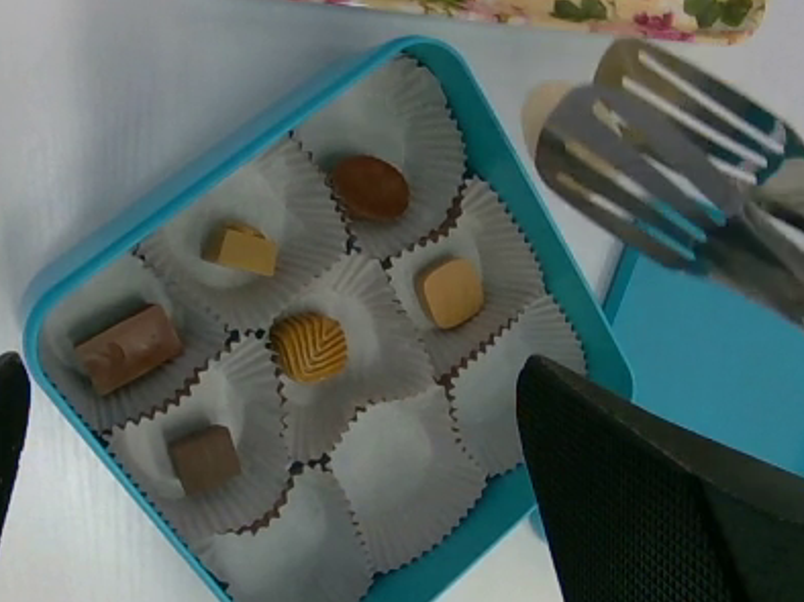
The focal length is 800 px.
The brown chocolate at (x=127, y=352) sits toward which compass direction, east or west, if this photo was taken with the camera level and looking south?
=> East
For the brown chocolate at (x=127, y=352) to switch to the other side of the gripper, must it move left or right in the camera's view?
=> Right
